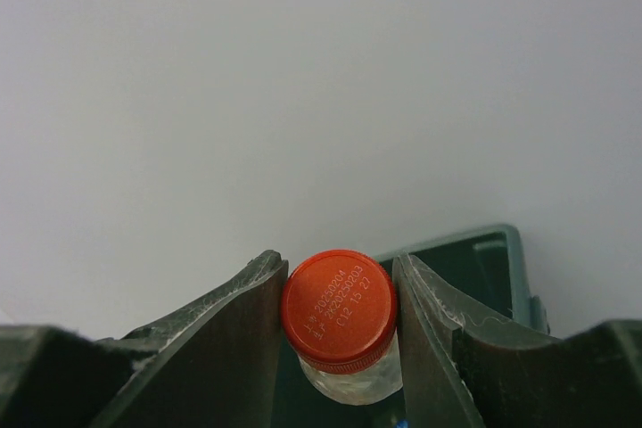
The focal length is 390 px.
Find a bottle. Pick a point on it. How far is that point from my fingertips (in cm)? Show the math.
Where the fingertips would meet: at (339, 261), depth ≈ 14.9 cm
Bottle: at (338, 308), depth ≈ 12.0 cm
Forward = object depth - fingertip depth = 12.0 - 14.9 = -2.9 cm
Right of the fingertips ≈ 0.0 cm
Down from the fingertips ≈ 1.1 cm
Distance = sqrt(forward^2 + right^2 + down^2) = sqrt((-2.9)^2 + 0.0^2 + 1.1^2) = 3.1 cm
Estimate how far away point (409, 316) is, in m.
0.110
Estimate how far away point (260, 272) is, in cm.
11.8
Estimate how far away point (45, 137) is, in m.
0.491
